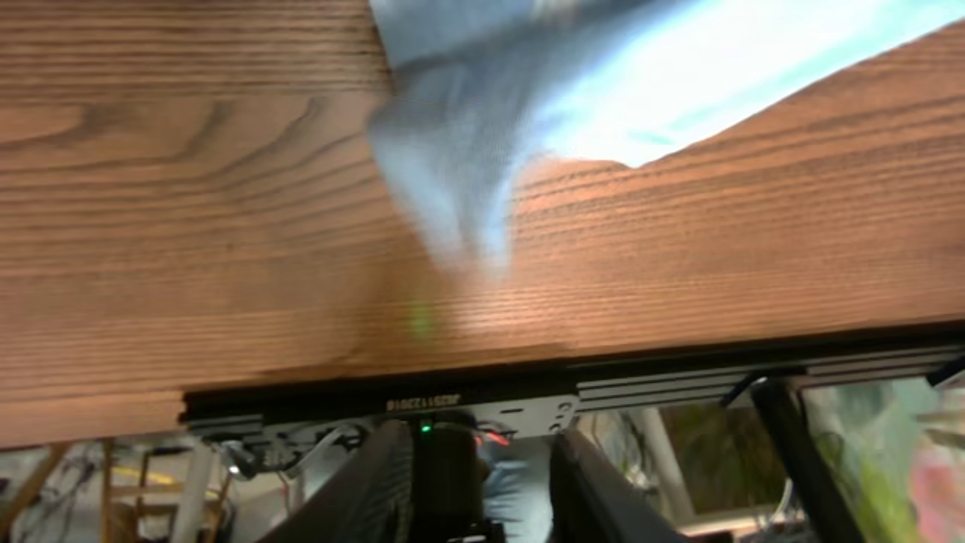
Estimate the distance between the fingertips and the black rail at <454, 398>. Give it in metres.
roughly 0.217 m

